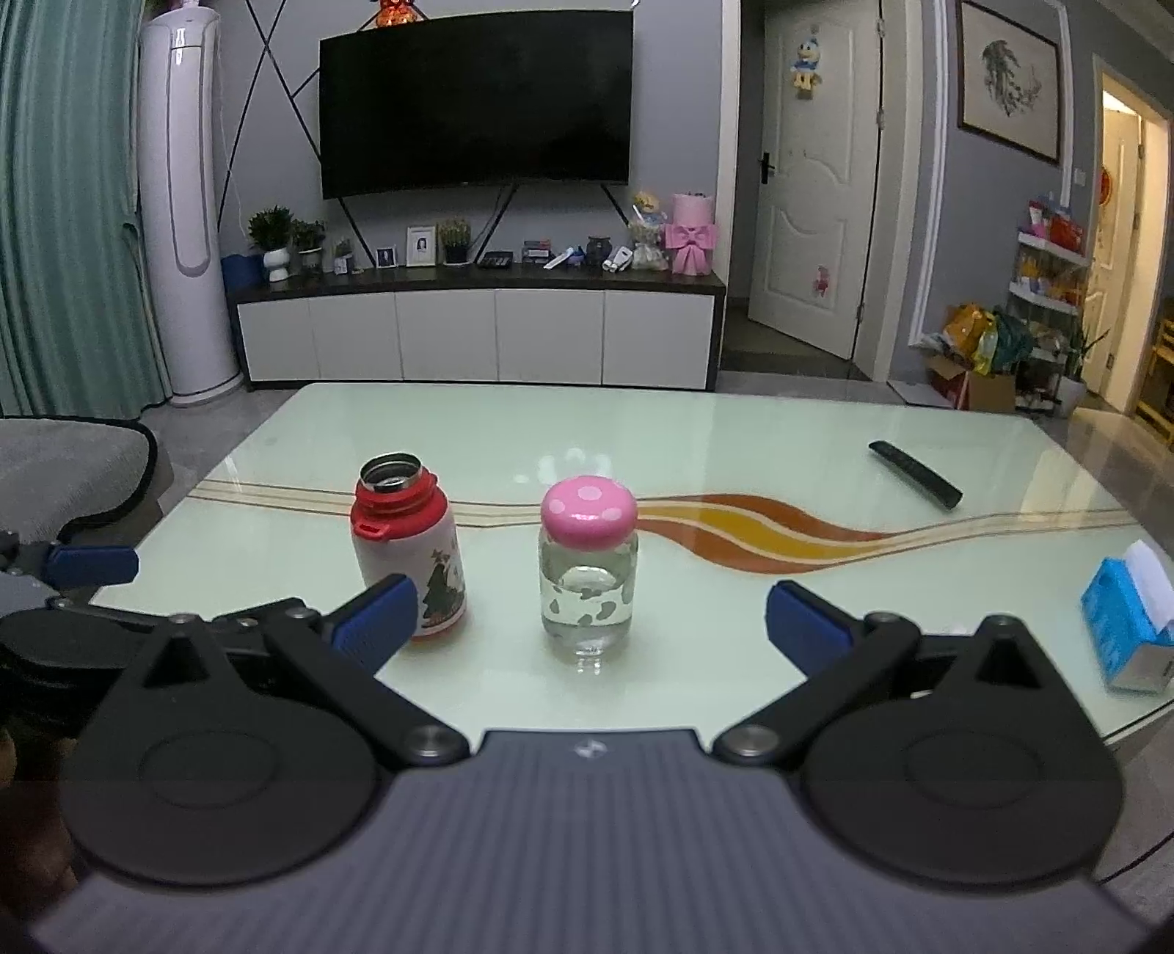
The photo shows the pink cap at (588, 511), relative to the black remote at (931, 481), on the left.
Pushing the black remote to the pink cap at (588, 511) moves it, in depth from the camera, closer
